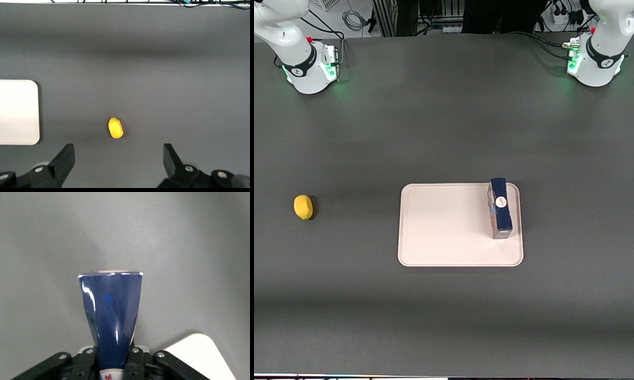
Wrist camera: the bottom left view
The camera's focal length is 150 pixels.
what is distance of the dark-blue carton at (111,321) to the camera
Measure in cm. 11.5
Depth estimate for the spot at pixel (32,363), please. Measure in cm. 34.7
Taking 6 cm as the threshold, is the spot at pixel (120,287) beyond it from the camera? Reply YES or NO. YES.
How far does the spot at pixel (19,308) lie from the point of view of this shot (cm)? 34.1
I need to know if the spot at pixel (114,359) is closer than 6.4 cm to the camera. Reply YES or NO. NO.
